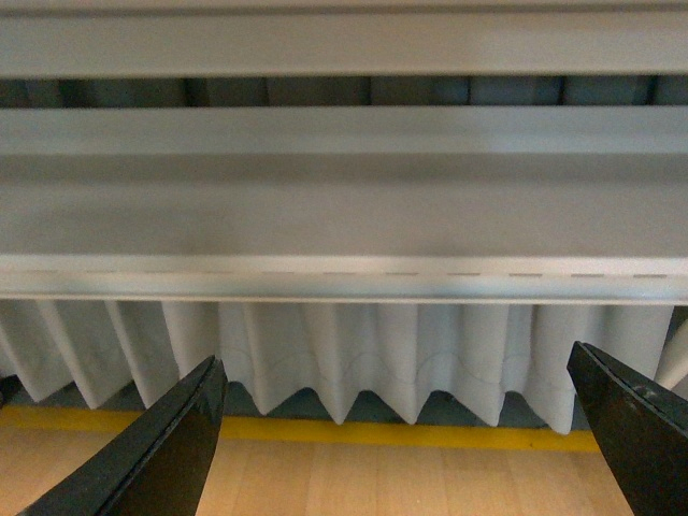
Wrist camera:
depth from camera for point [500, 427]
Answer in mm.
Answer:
722 mm.
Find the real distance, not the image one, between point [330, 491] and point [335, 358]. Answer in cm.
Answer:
21.2 cm.
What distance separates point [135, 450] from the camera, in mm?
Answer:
70 mm.
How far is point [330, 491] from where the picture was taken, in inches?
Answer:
26.8 in.
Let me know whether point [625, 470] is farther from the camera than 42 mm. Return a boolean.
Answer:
True
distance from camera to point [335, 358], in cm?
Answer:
69.6 cm.
